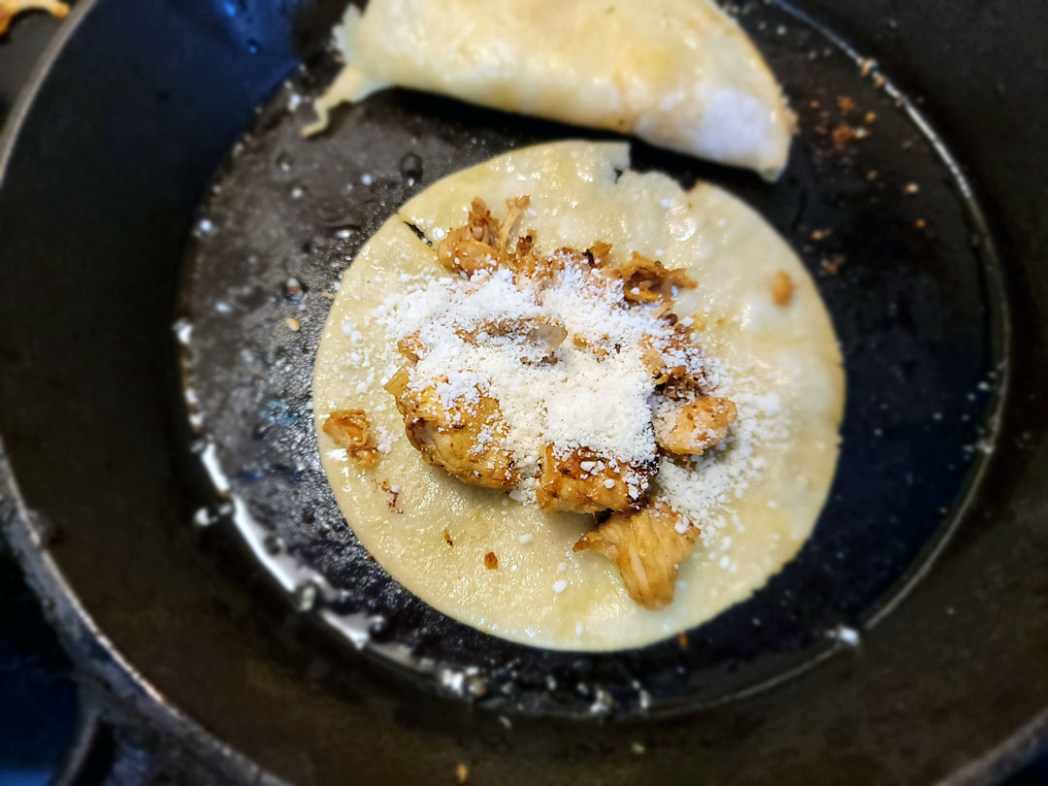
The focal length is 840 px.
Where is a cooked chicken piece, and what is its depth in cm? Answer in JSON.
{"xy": [456, 435], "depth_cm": 21.8}
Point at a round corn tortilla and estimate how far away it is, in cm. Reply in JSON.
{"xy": [527, 536], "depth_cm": 23.9}
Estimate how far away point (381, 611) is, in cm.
24.7
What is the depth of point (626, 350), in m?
0.226
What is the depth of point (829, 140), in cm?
26.4
